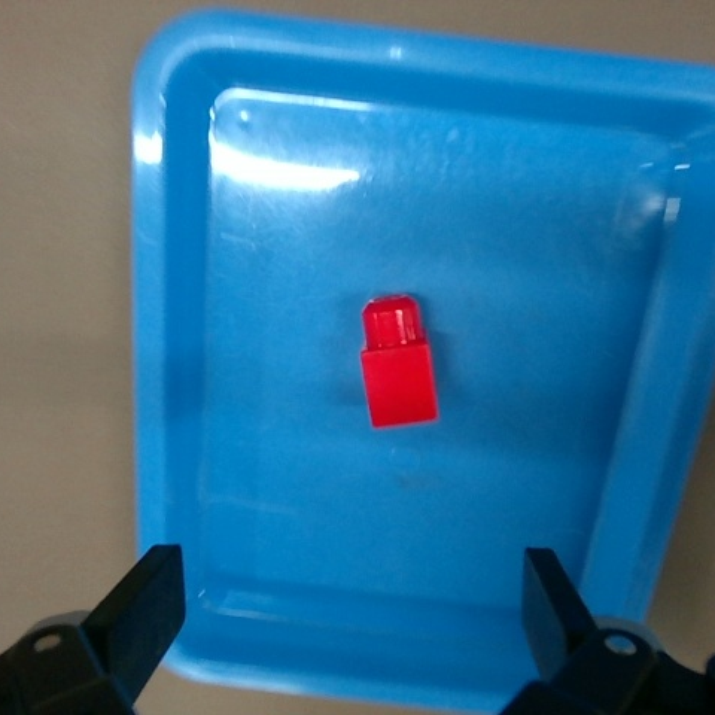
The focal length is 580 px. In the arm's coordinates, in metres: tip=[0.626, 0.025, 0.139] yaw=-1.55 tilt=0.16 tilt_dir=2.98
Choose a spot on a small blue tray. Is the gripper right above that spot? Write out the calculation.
Small blue tray: pixel (565, 201)
Spot straight below the gripper: (376, 417)
Error right in the picture ≈ 0.089 m
Error up in the picture ≈ 0.106 m
Picture right, in the arm's axes = (cos(yaw), sin(yaw)) = (cos(-1.55), sin(-1.55)) = (0.021, -1.000)
Picture up, in the arm's axes = (-sin(yaw), cos(yaw)) = (1.000, 0.021)
Move = error right × picture right + error up × picture up = 0.089 × (0.021, -1.000) + 0.106 × (1.000, 0.021) = (0.108, -0.087) m
Goal = tip + move = (0.626, 0.025) + (0.108, -0.087) = (0.734, -0.062) m
Length of the move = √(0.108² + (-0.087)²) = 0.139 m
Lined up (within 0.02 m)? 0.139 ≥ 0.02, so no
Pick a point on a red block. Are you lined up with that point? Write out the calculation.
Red block: pixel (395, 358)
Spot straight below the gripper: (376, 417)
Error right in the picture ≈ 0.011 m
Error up in the picture ≈ 0.040 m
Picture right, in the arm's axes = (cos(yaw), sin(yaw)) = (cos(-1.55), sin(-1.55)) = (0.021, -1.000)
Picture up, in the arm's axes = (-sin(yaw), cos(yaw)) = (1.000, 0.021)
Move = error right × picture right + error up × picture up = 0.011 × (0.021, -1.000) + 0.040 × (1.000, 0.021) = (0.040, -0.010) m
Goal = tip + move = (0.626, 0.025) + (0.040, -0.010) = (0.666, 0.015) m
Length of the move = √(0.040² + (-0.010)²) = 0.041 m
Lined up (within 0.02 m)? 0.041 ≥ 0.02, so no
